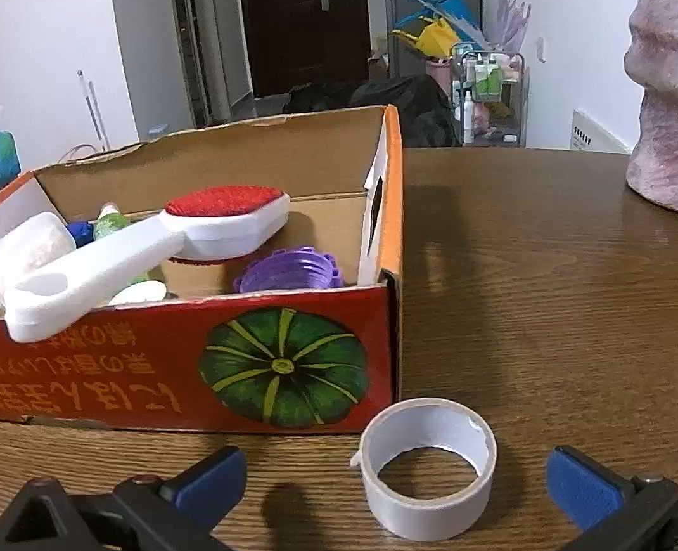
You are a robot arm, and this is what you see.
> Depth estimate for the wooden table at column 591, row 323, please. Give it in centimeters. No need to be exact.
21 centimeters
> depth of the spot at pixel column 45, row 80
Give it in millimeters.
2237 millimeters
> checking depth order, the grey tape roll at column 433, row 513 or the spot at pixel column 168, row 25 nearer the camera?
the grey tape roll at column 433, row 513
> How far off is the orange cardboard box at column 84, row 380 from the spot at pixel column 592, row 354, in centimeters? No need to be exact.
22 centimeters
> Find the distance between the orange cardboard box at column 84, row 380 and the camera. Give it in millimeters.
167 millimeters
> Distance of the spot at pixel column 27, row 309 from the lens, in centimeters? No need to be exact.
12 centimeters
